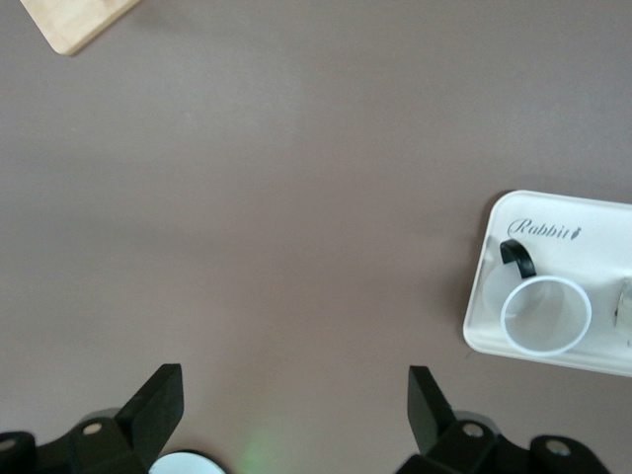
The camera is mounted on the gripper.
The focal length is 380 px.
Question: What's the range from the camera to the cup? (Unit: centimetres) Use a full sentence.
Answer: In camera coordinates, the cup has a depth of 49.0 centimeters.

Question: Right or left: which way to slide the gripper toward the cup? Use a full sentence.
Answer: The cup is positioned to the gripper's right.

